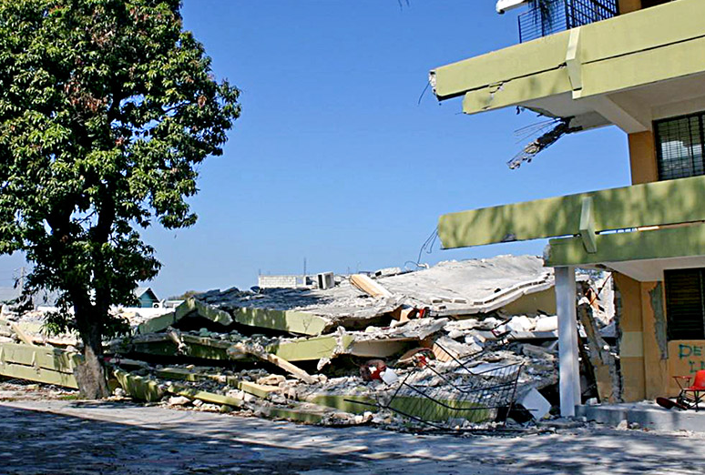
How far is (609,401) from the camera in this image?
16.3 metres

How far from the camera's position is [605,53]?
14431 mm

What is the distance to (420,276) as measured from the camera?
26.5 m

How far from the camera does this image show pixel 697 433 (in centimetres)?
1315

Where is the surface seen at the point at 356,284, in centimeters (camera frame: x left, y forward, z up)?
(-13, 2546, -146)

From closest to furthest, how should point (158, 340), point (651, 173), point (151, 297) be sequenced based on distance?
point (651, 173) → point (158, 340) → point (151, 297)

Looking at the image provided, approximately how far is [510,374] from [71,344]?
1438 centimetres

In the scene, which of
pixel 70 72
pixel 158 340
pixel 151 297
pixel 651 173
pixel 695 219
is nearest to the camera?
pixel 695 219

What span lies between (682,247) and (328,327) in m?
9.66

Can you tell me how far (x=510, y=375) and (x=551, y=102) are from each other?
221 inches

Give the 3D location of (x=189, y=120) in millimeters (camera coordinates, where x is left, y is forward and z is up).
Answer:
(3966, 19829, 2856)

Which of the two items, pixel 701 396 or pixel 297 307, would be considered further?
pixel 297 307

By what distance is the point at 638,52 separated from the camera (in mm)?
14032

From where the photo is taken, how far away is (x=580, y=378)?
17.2 m

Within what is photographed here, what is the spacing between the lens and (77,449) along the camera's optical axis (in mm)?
12173

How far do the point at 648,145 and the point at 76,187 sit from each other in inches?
488

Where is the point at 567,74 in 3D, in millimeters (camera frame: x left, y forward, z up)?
(-3904, 14752, 2975)

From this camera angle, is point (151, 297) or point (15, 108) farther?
point (151, 297)

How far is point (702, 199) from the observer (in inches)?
517

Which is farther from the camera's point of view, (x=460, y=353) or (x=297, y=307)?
(x=297, y=307)

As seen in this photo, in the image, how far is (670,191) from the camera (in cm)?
1348

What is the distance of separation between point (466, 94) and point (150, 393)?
10.9 m

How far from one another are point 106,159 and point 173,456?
30.0 feet
